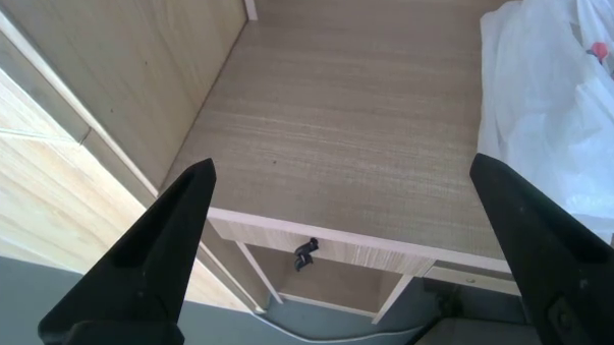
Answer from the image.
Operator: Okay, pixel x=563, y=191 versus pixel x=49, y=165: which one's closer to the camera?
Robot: It looks like pixel x=563, y=191 is nearer.
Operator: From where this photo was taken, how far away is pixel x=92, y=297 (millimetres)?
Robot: Roughly 72 mm.
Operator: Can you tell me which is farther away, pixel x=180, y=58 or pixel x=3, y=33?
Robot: Looks like pixel x=180, y=58.
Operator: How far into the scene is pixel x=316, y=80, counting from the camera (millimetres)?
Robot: Approximately 463 mm.
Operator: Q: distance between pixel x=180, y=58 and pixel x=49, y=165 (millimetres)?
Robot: 173 mm
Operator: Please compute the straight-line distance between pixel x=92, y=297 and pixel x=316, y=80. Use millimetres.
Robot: Around 425 mm, point to point.
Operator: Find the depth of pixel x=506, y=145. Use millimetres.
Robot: Its depth is about 289 mm.
